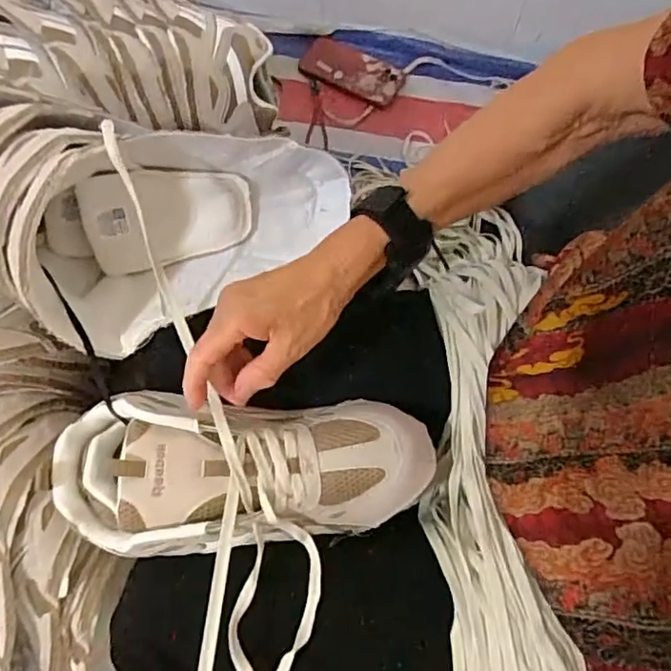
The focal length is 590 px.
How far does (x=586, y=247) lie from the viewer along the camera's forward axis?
0.434 meters

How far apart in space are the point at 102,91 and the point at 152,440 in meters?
0.391

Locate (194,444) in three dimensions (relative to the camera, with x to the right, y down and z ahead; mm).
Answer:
(-95, 74, 398)

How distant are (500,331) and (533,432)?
84mm

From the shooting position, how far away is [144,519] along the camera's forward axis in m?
0.376

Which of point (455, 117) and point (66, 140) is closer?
point (66, 140)

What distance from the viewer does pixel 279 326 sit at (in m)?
0.360

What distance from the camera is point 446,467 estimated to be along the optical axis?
1.574 ft

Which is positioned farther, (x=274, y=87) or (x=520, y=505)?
(x=274, y=87)

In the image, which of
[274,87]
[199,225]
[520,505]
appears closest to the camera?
[520,505]

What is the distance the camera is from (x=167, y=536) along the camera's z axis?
0.372 meters

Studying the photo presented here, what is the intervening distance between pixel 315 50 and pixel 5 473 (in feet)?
2.482

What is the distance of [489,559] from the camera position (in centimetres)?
40.0

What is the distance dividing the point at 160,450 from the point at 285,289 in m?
0.140

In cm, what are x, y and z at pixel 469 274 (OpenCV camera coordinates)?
(11.0, -5.1, 48.2)

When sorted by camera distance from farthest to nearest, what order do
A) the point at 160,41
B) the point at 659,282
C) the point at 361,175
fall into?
the point at 361,175
the point at 160,41
the point at 659,282

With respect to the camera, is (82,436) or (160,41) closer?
(82,436)

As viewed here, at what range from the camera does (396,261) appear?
388mm

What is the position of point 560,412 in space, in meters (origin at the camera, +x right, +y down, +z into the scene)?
(0.141, 0.048, 0.366)

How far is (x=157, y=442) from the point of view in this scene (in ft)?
1.294

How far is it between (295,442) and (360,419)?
0.165ft

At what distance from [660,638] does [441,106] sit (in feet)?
2.606

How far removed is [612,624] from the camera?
0.308 m
